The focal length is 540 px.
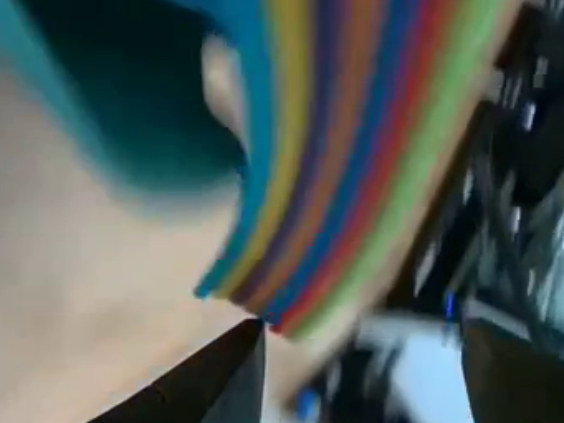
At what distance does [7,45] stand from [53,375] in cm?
13.1

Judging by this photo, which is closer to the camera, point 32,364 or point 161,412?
point 161,412

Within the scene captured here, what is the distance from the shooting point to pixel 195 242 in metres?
0.259

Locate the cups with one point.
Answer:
(356, 124)

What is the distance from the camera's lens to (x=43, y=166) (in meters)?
0.153

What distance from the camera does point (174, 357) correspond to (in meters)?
0.305

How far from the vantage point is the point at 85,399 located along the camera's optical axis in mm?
237

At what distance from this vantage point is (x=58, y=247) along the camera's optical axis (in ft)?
0.572

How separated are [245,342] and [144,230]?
0.436ft

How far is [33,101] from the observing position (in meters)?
0.141

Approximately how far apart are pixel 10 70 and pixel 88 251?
76 millimetres

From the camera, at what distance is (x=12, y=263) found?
0.160 metres

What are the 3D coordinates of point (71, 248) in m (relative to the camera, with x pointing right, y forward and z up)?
(-0.069, 0.181, -0.013)

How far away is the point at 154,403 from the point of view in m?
0.068

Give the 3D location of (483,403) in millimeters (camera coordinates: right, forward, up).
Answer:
(36, 90, -34)

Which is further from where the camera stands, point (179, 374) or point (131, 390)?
point (131, 390)
